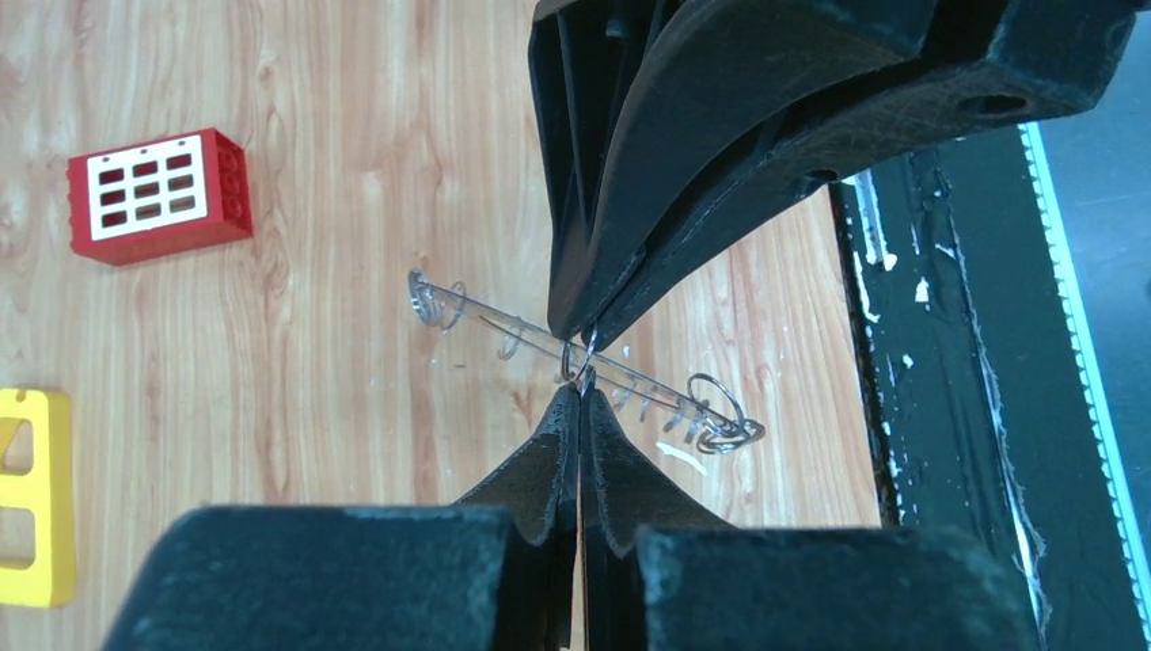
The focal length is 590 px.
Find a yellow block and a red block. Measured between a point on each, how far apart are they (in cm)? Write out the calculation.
Yellow block: at (37, 583), depth ≈ 34.1 cm
Red block: at (158, 193), depth ≈ 35.9 cm
Difference across the image ≈ 24.0 cm
Depth difference = 35.9 - 34.1 = 1.8 cm
Distance = sqrt(difference across the image^2 + depth difference^2) = sqrt(24.0^2 + 1.8^2) = 24.1 cm
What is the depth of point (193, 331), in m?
0.378
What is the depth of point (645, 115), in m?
0.085
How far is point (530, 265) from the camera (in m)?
0.374
